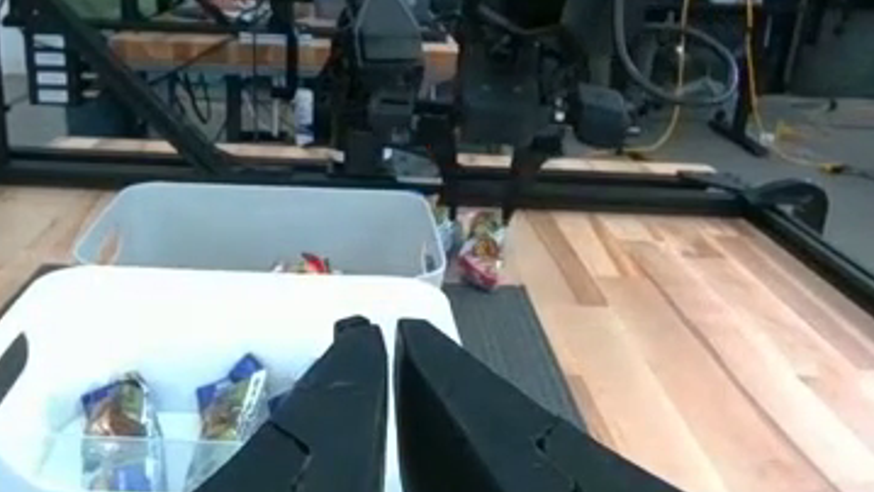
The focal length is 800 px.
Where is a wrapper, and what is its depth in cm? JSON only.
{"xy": [125, 454], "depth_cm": 34.2}
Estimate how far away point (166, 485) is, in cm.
32.8
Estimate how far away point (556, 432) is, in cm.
7.3
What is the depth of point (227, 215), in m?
0.520
